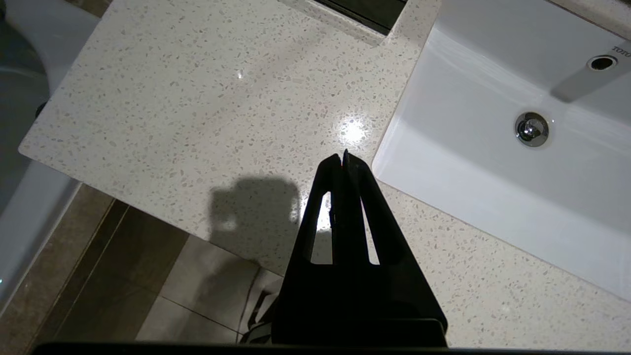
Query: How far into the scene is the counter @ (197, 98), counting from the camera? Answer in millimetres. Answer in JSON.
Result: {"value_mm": 328}
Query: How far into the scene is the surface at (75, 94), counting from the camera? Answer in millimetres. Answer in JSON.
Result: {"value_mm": 318}
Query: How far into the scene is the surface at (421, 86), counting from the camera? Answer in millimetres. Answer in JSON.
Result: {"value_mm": 496}
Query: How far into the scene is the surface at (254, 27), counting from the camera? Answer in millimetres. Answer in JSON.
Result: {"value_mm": 341}
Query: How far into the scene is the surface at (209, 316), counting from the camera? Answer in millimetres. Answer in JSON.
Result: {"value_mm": 1015}
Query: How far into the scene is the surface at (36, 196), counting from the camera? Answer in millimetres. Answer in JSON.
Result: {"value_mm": 540}
